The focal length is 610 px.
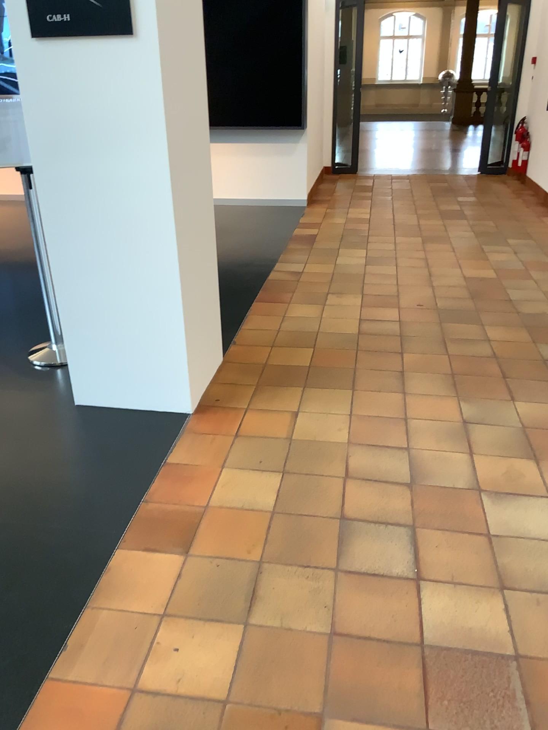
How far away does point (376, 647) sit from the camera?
1.69 meters

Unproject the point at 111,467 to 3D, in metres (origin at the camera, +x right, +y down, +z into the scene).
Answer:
(-0.67, 0.46, 2.50)

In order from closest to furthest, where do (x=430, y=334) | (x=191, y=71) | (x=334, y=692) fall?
(x=334, y=692) → (x=191, y=71) → (x=430, y=334)

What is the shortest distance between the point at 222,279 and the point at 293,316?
892 mm

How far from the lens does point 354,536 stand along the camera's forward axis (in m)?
2.10

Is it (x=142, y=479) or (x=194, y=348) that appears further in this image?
(x=194, y=348)

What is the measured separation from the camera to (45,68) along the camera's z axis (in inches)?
90.7

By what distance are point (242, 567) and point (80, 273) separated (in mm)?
1448

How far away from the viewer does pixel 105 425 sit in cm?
282

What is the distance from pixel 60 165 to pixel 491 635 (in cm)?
228

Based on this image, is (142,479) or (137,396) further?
(137,396)

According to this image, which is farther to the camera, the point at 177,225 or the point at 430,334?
the point at 430,334

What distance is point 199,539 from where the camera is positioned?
6.91 ft

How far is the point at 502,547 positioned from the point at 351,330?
1928mm

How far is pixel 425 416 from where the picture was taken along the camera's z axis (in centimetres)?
283

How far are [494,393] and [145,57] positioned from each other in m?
2.17

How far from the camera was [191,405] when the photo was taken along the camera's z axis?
9.64ft

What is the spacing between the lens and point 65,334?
2797 mm

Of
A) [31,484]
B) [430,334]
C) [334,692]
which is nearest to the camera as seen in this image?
[334,692]

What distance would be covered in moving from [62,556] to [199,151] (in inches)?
72.2

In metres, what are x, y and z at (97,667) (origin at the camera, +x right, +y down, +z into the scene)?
(-0.48, 0.85, 1.65)

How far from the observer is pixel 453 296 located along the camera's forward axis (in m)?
4.33

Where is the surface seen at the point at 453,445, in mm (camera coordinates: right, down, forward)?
(778, 378, 2609)
